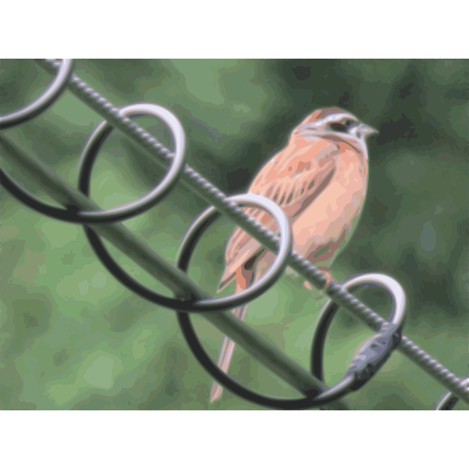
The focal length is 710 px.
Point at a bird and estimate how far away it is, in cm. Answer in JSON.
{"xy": [304, 201], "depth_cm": 34.3}
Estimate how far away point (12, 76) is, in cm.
32.5
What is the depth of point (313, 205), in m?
0.344
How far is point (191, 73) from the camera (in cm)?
33.3
